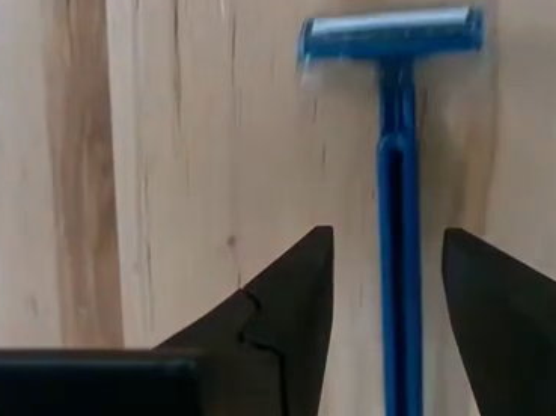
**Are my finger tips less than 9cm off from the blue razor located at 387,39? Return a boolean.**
True

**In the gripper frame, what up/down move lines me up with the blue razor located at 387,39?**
Up: 4.6cm

